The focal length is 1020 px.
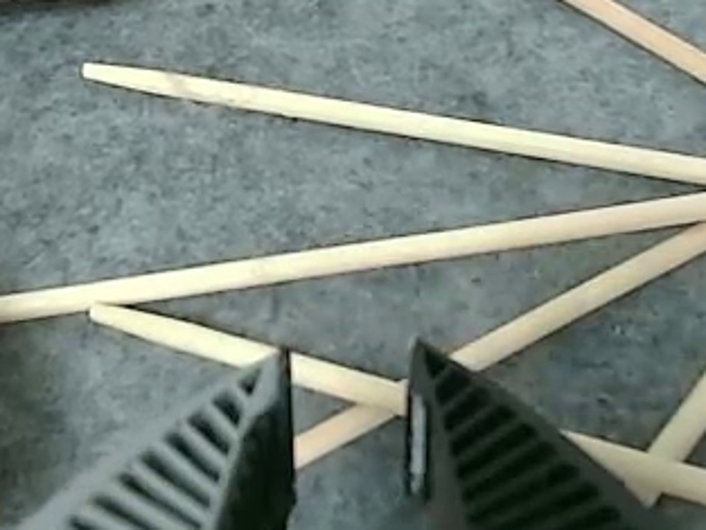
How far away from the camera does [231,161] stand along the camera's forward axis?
0.22 meters

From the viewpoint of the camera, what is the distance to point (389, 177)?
21.5 cm

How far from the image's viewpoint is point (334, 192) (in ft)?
0.70

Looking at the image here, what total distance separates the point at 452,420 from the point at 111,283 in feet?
0.35

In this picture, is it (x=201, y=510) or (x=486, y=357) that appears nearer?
(x=201, y=510)

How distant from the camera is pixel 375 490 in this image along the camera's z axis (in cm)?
18.8

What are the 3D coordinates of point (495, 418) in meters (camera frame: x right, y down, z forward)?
(0.016, 0.017, 0.116)

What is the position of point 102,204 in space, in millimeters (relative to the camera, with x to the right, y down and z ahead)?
(-53, -13, 216)

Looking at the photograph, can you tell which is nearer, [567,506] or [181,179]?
[567,506]

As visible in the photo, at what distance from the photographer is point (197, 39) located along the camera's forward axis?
231mm

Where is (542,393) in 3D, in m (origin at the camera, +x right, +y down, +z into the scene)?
(0.034, 0.023, 0.187)

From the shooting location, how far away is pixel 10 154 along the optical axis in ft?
0.73

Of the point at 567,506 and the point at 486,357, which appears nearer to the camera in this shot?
the point at 567,506

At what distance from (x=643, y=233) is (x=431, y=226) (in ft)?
0.14

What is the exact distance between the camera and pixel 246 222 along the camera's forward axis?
21.3cm

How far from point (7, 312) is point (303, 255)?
0.06 metres

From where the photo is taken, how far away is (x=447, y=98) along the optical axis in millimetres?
221

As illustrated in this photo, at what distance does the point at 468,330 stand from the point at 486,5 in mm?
79

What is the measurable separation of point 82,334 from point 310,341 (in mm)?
45

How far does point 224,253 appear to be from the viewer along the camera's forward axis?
211 mm
